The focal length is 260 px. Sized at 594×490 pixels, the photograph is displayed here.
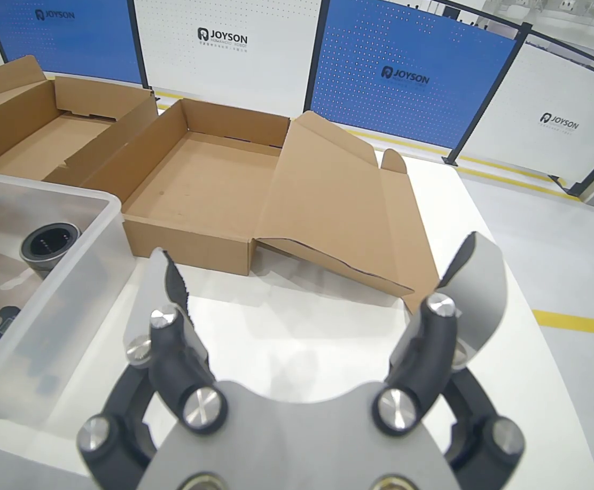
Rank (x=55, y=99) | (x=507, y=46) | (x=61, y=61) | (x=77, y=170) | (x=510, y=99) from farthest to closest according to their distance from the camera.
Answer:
(x=61, y=61)
(x=510, y=99)
(x=507, y=46)
(x=55, y=99)
(x=77, y=170)

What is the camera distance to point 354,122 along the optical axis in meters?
2.301

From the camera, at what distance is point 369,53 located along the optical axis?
74.21 inches

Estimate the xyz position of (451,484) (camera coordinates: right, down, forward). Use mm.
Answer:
(31, 48, 47)

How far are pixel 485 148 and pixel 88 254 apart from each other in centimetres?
297.0

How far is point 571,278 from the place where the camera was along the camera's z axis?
1530 mm

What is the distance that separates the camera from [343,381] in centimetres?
25.7

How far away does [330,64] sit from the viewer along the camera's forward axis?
6.517 feet

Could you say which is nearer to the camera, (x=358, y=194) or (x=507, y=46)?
(x=358, y=194)

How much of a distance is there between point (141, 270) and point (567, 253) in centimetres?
254.9

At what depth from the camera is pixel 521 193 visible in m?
2.154

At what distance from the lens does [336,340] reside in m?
0.284

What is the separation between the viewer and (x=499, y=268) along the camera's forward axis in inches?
3.29

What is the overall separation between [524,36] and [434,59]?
63.7 centimetres

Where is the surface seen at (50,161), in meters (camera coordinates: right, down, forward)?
(-0.406, -0.136, 0.401)

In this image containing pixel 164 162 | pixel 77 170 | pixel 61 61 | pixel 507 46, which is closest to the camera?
pixel 77 170

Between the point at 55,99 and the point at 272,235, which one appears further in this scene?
the point at 55,99

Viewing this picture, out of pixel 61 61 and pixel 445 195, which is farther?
pixel 61 61

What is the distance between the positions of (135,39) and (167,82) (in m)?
0.384

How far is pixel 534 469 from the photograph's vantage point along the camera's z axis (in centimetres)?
22.1

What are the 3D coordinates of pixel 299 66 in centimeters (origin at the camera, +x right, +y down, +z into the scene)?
(2.1, -147.3, 203.1)

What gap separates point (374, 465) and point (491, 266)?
0.072 m

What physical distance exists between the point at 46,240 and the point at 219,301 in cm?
17.7
